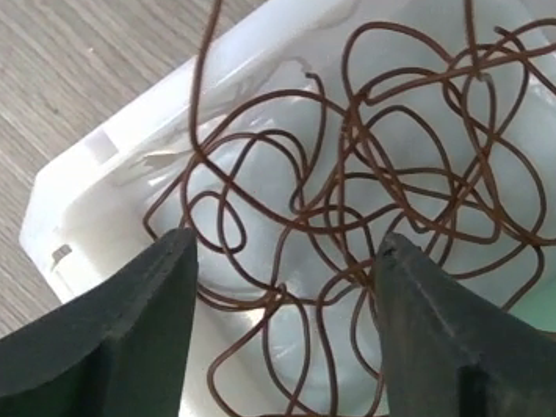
depth at pixel x=268, y=58 (inches) = 5.9
pixel x=545, y=116 depth (from camera) (inches) = 8.2
foreground pick, pixel x=514, y=27 vs pixel x=173, y=334 = pixel x=173, y=334
pixel x=544, y=151 distance from lens (inches) = 8.3
distance pixel x=30, y=110 to pixel x=545, y=116 (inches) = 6.9
3D dist pixel x=268, y=58 to pixel x=173, y=334 (inches) = 2.5
distant one of pixel x=30, y=110, pixel x=530, y=378 = pixel x=30, y=110
